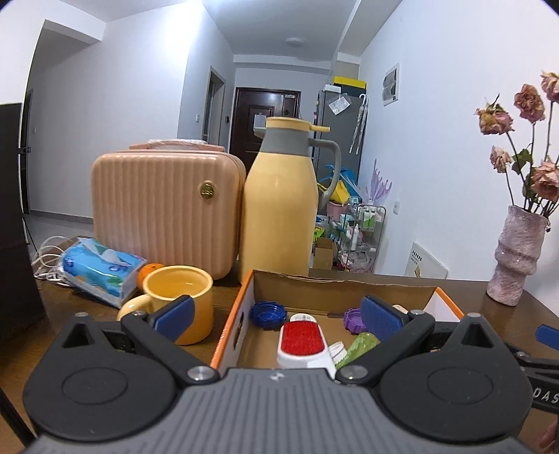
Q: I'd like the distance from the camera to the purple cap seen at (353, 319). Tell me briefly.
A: Around 38.1 centimetres.
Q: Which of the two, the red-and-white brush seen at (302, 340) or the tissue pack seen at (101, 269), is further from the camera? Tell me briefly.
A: I think the tissue pack.
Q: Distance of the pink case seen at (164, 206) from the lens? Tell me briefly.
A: 42.4 centimetres or so.
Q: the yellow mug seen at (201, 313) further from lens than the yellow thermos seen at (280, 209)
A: no
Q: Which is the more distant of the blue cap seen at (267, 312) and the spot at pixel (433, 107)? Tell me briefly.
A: That would be the spot at pixel (433, 107).
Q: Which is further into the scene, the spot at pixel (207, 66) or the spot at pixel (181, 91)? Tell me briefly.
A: The spot at pixel (207, 66) is deeper.
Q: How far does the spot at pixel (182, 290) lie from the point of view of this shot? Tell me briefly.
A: It's roughly 37.1 centimetres from the lens.
